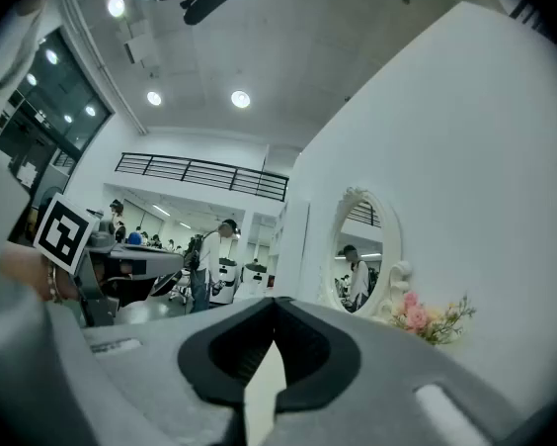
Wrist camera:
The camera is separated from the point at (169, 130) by 4.21 m.
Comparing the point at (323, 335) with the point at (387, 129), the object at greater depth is the point at (387, 129).
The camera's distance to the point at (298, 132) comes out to 4.50 m.
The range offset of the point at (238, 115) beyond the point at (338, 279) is 3.19 m.
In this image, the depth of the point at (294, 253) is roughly 1.55 m.
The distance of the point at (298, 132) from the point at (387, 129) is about 4.65 m.
